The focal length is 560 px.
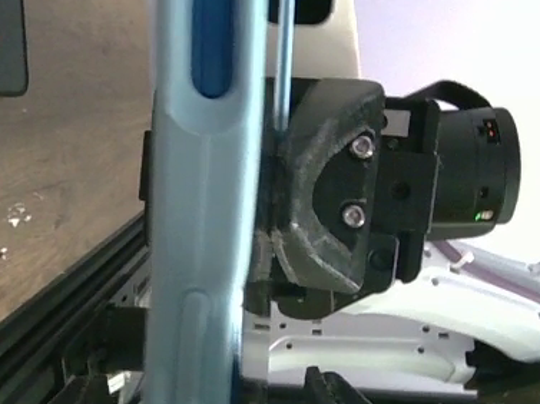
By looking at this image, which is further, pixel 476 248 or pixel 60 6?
pixel 60 6

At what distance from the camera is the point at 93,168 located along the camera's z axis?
1.790 feet

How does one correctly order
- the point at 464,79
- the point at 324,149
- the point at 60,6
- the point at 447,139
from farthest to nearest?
the point at 464,79 → the point at 60,6 → the point at 447,139 → the point at 324,149

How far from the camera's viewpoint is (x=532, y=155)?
0.793 m

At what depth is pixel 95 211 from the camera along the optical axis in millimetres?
549

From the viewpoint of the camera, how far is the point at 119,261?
61.9 centimetres

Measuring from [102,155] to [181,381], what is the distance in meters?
0.520

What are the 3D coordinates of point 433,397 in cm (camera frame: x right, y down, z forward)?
(23.6, 28.6, 84.9)

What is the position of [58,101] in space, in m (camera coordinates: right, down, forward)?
(-0.184, -0.088, 0.469)

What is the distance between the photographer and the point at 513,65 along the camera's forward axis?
773 millimetres

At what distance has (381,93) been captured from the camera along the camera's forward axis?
0.564 feet

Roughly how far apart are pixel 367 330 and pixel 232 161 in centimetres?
43.2

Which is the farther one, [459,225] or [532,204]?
[532,204]

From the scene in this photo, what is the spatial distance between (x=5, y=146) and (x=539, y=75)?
677mm

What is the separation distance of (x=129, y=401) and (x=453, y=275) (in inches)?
15.20

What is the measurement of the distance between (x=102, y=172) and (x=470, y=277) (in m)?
0.367

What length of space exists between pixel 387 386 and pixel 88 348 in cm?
51.1

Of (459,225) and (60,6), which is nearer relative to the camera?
(459,225)

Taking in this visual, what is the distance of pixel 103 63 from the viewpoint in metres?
0.575

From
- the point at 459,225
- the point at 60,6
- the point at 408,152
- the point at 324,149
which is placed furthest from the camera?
the point at 60,6

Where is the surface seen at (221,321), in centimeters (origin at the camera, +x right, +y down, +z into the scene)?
(-0.7, 1.7, 7.9)

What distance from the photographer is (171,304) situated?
7.8cm

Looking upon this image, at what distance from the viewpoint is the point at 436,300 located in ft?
1.198
